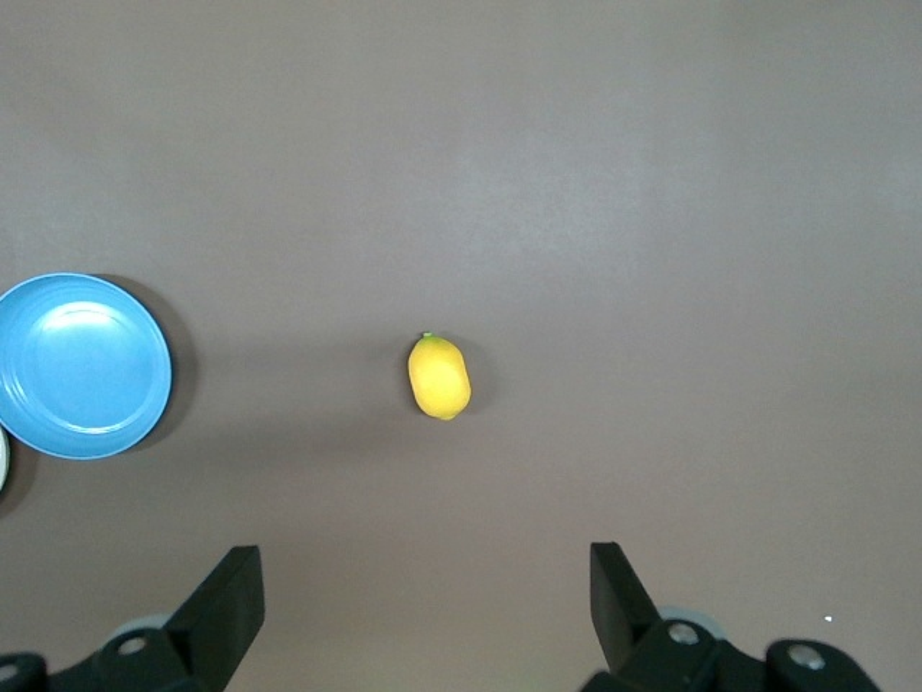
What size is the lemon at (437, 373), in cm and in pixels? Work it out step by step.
Physical span ≈ 9.3 cm
Opposite edges: (427, 332), (449, 418)
Span in pixels = √((449 - 427)² + (418 - 332)²) = 89 px
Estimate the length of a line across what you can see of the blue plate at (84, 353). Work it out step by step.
Physical span ≈ 19.8 cm
Opposite edges: (85, 276), (85, 459)
Span in pixels = 459 - 276 = 183 px
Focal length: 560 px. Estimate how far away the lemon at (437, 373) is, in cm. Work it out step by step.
Distance = focal length × physical span / span in pixels = 560 × 9.3 / 89 = 58.5 cm
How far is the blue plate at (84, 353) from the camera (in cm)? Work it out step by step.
Distance = focal length × physical span / span in pixels = 560 × 19.8 / 183 = 60.6 cm
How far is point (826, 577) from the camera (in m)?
0.663
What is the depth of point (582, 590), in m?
0.658
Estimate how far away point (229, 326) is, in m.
0.603
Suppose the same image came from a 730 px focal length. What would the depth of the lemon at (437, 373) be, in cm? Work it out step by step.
Distance = focal length × physical span / span in pixels = 730 × 9.3 / 89 = 76.3 cm
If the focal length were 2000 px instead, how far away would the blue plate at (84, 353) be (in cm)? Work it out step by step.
Distance = focal length × physical span / span in pixels = 2000 × 19.8 / 183 = 216.4 cm
